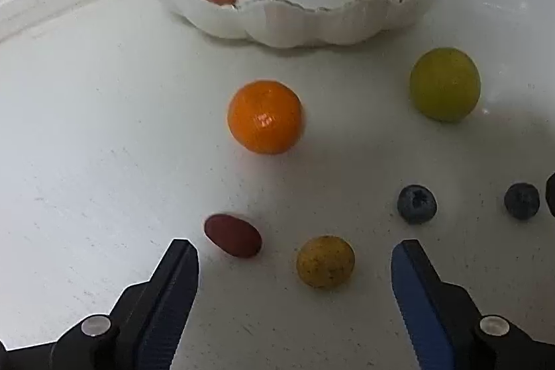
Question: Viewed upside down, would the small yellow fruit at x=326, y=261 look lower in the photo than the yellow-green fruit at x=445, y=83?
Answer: no

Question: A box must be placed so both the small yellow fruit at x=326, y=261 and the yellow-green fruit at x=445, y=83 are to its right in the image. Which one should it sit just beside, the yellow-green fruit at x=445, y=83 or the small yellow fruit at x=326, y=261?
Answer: the small yellow fruit

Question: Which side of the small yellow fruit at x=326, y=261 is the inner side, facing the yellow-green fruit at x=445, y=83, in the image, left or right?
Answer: right

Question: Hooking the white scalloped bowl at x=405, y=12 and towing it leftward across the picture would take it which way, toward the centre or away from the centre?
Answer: toward the centre

